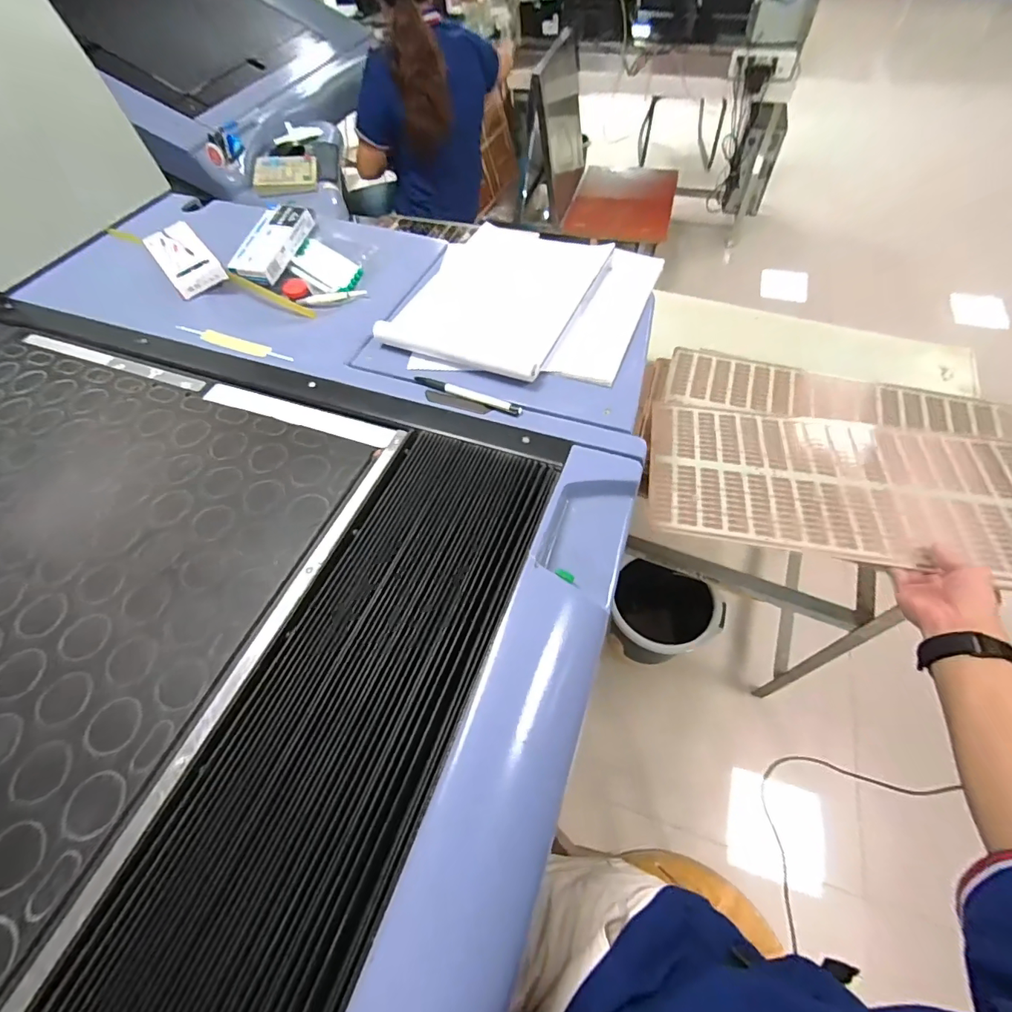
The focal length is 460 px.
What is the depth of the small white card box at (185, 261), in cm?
72.0
